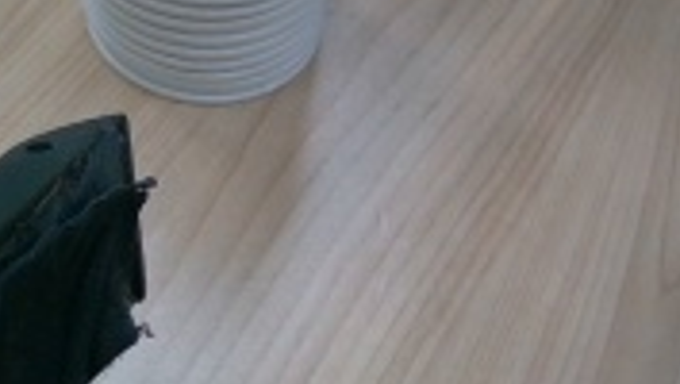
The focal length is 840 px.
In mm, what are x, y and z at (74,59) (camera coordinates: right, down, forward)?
(-77, -39, 250)

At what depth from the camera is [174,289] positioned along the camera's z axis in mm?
218

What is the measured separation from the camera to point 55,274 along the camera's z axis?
8.1 cm

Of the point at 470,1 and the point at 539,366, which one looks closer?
the point at 539,366

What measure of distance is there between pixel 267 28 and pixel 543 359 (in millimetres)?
115

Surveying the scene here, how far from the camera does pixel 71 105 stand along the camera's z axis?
0.794 feet

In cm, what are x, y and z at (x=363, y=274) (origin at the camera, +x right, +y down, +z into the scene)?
(0.7, 2.2, 22.6)

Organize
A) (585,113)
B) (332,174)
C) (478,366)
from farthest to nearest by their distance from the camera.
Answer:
(585,113)
(332,174)
(478,366)

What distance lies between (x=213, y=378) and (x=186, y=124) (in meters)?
0.075

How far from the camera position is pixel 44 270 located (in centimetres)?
7.9

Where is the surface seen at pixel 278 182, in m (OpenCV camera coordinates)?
(-0.017, -0.003, 0.237)

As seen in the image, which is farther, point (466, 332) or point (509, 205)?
point (509, 205)

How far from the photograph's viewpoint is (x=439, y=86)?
0.856ft

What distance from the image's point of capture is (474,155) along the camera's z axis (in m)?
0.249

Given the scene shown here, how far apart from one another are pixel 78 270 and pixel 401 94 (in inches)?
7.15

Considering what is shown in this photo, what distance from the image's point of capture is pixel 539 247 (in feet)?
0.776

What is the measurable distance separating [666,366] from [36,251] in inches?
7.50

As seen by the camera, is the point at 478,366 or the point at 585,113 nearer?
the point at 478,366

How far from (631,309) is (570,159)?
0.164 feet

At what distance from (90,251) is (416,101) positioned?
18.0 cm

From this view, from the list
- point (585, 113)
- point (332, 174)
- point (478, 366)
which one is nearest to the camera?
point (478, 366)

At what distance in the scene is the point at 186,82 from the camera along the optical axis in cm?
23.9

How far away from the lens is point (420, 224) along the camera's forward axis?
0.236 metres
